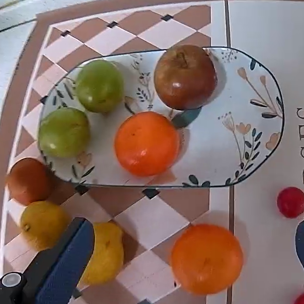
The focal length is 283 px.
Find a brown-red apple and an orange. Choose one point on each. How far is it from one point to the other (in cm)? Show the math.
Brown-red apple: pixel (185, 77), depth ≈ 25.7 cm
Orange: pixel (146, 142), depth ≈ 24.5 cm
Offset across the image ≈ 7.0 cm
Depth offset = 25.7 − 24.5 = 1.2 cm
Straight-line distance = √(offset across the image² + depth offset²) = √(7.0² + 1.2²) = 7.1 cm
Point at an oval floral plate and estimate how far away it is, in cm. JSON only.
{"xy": [242, 127], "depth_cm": 28.9}
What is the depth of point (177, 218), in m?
0.28
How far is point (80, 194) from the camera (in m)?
0.30
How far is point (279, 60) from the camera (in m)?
0.32
